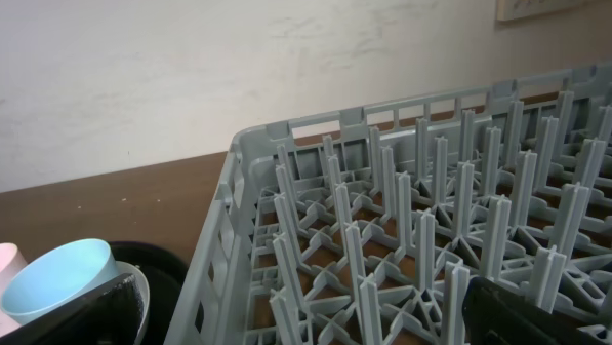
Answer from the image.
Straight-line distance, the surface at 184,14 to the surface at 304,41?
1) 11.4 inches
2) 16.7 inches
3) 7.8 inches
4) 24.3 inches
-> 3) 7.8 inches
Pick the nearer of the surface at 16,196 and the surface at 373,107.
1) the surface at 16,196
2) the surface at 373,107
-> 2) the surface at 373,107
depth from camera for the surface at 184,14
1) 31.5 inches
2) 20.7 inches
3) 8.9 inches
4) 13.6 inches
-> 2) 20.7 inches
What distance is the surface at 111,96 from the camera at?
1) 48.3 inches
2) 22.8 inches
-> 2) 22.8 inches
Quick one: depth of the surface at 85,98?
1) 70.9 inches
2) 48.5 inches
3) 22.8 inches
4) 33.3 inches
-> 3) 22.8 inches
